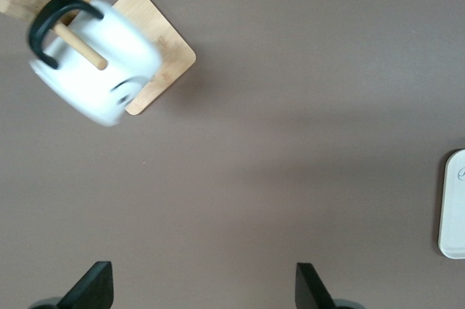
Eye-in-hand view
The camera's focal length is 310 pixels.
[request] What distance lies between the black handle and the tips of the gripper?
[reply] 23.1 cm.
